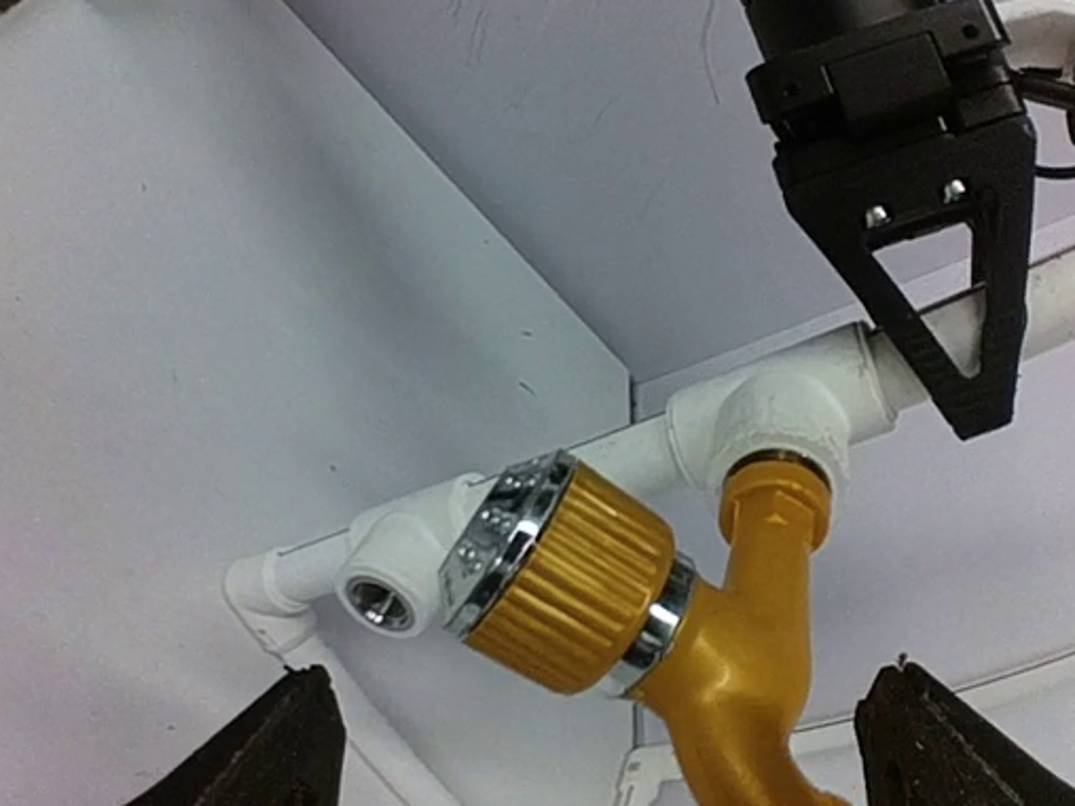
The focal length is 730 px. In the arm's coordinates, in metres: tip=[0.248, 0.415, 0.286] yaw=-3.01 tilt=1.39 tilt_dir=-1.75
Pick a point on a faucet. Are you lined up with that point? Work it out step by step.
Faucet: pixel (659, 623)
Spot straight below the gripper: (4, 724)
Offset right in the picture ≈ 0.015 m
Offset up in the picture ≈ 0.019 m
Picture right, in the arm's axes = (cos(yaw), sin(yaw)) = (cos(-3.01), sin(-3.01)) = (-0.991, -0.131)
Picture up, in the arm's axes = (-sin(yaw), cos(yaw)) = (0.131, -0.991)
Move = offset right * picture right + offset up * picture up = 0.015 * (-0.991, -0.131) + 0.019 * (0.131, -0.991) = (-0.012, -0.021) m
Target = tip + move = (0.248, 0.415) + (-0.012, -0.021) = (0.236, 0.394) m
Length of the move = sqrt((-0.012)^2 + (-0.021)^2) = 0.024 m
Lined up (within 0.02 m)? 0.024 >= 0.02, so no
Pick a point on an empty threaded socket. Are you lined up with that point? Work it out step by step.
Empty threaded socket: pixel (379, 595)
Spot straight below the gripper: (4, 724)
Offset right in the picture ≈ 0.082 m
Offset up in the picture ≈ 0.081 m
Picture right, in the arm's axes = (cos(yaw), sin(yaw)) = (cos(-3.01), sin(-3.01)) = (-0.991, -0.131)
Picture up, in the arm's axes = (-sin(yaw), cos(yaw)) = (0.131, -0.991)
Move = offset right * picture right + offset up * picture up = 0.082 * (-0.991, -0.131) + 0.081 * (0.131, -0.991) = (-0.071, -0.091) m
Target = tip + move = (0.248, 0.415) + (-0.071, -0.091) = (0.177, 0.324) m
Length of the move = sqrt((-0.071)^2 + (-0.091)^2) = 0.115 m
Lined up (within 0.02 m)? 0.115 >= 0.02, so no
